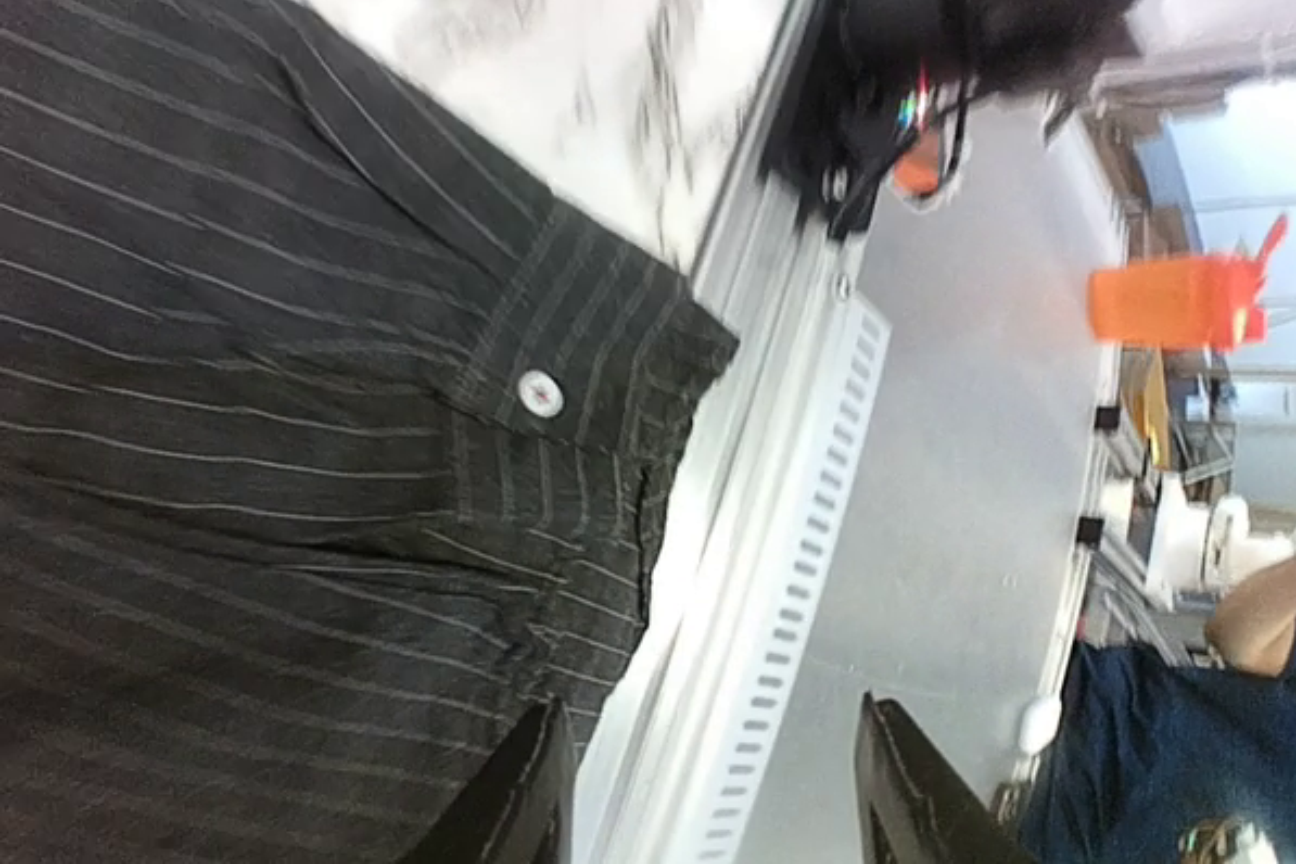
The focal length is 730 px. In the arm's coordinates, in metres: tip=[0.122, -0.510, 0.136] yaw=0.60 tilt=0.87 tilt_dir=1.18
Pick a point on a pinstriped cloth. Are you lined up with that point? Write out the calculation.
Pinstriped cloth: pixel (307, 558)
Where the gripper would land, going straight down: (401, 566)
Offset right in the image ≈ -0.025 m
Offset up in the image ≈ 0.005 m
Image right, in the arm's axes = (cos(yaw), sin(yaw)) = (cos(0.60), sin(0.60)) = (0.825, 0.565)
Image up, in the arm's axes = (-sin(yaw), cos(yaw)) = (-0.565, 0.825)
Move = offset right × image right + offset up × image up = -0.025 × (0.825, 0.565) + 0.005 × (-0.565, 0.825) = (-0.023, -0.010) m
Goal = tip + move = (0.122, -0.510) + (-0.023, -0.010) = (0.099, -0.520) m
Distance to move = √((-0.023)² + (-0.010)²) = 0.025 m
Lined up (within 0.02 m)? 0.025 ≥ 0.02, so no
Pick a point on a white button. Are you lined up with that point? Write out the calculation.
White button: pixel (543, 396)
Where the gripper would land, going straight down: (401, 566)
Offset right in the image ≈ 0.040 m
Offset up in the image ≈ 0.044 m
Image right, in the arm's axes = (cos(yaw), sin(yaw)) = (cos(0.60), sin(0.60)) = (0.825, 0.565)
Image up, in the arm's axes = (-sin(yaw), cos(yaw)) = (-0.565, 0.825)
Move = offset right × image right + offset up × image up = 0.040 × (0.825, 0.565) + 0.044 × (-0.565, 0.825) = (0.008, 0.059) m
Goal = tip + move = (0.122, -0.510) + (0.008, 0.059) = (0.130, -0.451) m
Distance to move = √(0.008² + 0.059²) = 0.060 m
Lined up (within 0.02 m)? 0.060 ≥ 0.02, so no
